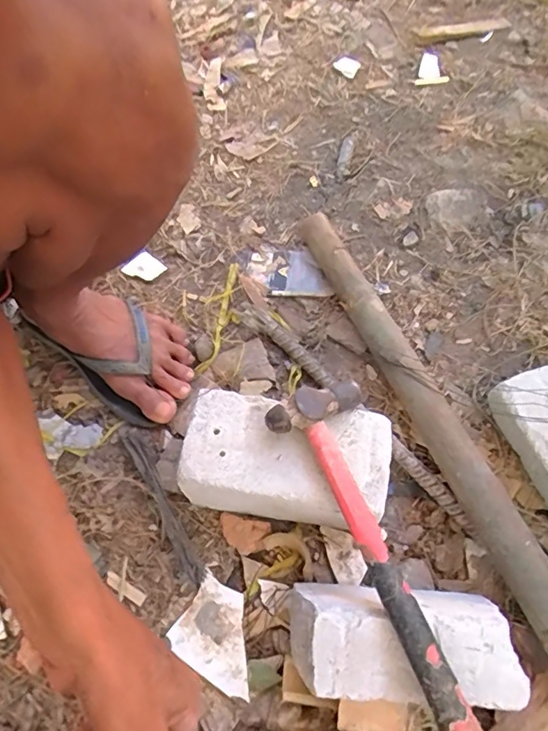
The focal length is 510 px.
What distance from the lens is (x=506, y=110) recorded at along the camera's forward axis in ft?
2.601

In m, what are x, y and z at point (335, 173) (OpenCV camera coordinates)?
(0.094, -0.294, 0.771)

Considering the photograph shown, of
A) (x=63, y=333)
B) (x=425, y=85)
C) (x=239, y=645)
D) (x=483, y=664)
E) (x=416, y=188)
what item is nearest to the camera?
(x=483, y=664)

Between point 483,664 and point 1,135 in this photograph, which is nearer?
point 1,135

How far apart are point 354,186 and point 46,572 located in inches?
25.45

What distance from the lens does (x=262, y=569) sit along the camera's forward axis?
0.533m

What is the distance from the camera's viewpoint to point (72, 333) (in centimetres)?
57.6

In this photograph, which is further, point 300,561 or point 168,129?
point 300,561

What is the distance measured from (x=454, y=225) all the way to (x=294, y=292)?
0.247 meters

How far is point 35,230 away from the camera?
0.954 feet

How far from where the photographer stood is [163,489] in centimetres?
56.0

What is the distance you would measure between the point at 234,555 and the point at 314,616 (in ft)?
0.459

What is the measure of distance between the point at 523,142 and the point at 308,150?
0.325 meters

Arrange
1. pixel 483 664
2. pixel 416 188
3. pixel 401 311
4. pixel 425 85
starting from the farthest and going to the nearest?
pixel 425 85
pixel 416 188
pixel 401 311
pixel 483 664

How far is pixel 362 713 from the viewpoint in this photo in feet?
1.382

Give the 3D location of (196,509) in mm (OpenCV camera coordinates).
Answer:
(-84, 158, 560)

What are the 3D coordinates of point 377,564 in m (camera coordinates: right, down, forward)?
(0.085, 0.164, 0.418)

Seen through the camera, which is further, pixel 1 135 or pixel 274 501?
pixel 274 501

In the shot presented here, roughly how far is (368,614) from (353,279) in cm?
37.5

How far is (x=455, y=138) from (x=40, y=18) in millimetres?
718

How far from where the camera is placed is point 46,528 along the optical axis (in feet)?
0.991

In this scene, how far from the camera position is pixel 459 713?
369 mm

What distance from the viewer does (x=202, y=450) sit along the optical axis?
19.18 inches
